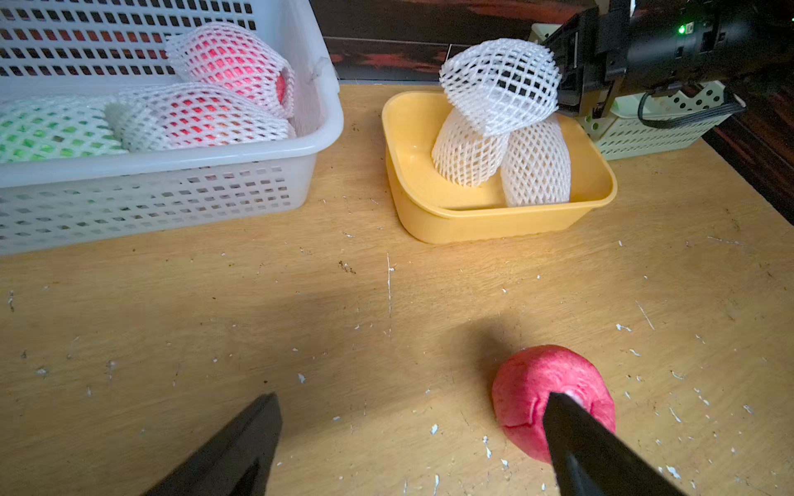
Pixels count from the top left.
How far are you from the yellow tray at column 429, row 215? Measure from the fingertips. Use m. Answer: About 0.166 m.
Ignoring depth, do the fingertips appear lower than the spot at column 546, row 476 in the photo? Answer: No.
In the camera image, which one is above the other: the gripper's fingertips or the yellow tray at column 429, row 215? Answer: The yellow tray at column 429, row 215.
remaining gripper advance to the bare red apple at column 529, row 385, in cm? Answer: About 5.9 cm.
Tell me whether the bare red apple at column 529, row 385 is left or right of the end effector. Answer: Right.
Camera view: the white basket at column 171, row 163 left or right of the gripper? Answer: Left.
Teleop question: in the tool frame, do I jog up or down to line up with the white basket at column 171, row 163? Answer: Up.
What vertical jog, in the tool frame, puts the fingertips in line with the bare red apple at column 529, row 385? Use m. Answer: 0.062 m down.
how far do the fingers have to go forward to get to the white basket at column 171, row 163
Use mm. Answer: About 99 mm.
